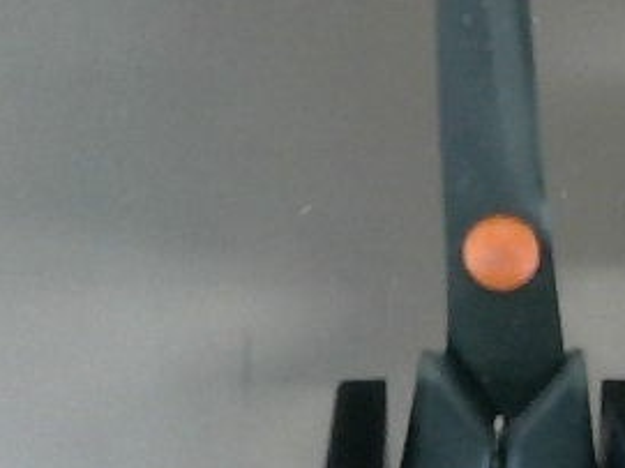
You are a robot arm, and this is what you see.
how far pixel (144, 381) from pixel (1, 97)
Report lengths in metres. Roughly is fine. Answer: About 0.07 metres
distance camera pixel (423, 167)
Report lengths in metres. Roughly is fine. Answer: About 0.21 metres
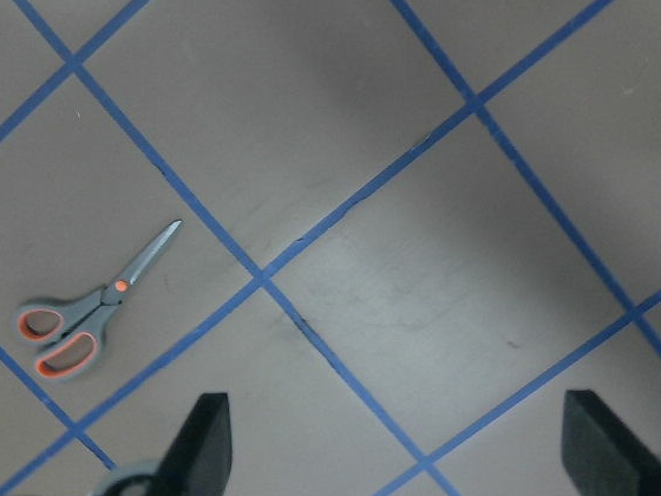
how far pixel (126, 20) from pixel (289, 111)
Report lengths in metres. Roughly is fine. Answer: About 0.15 metres
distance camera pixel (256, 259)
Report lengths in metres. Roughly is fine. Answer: About 0.48 metres
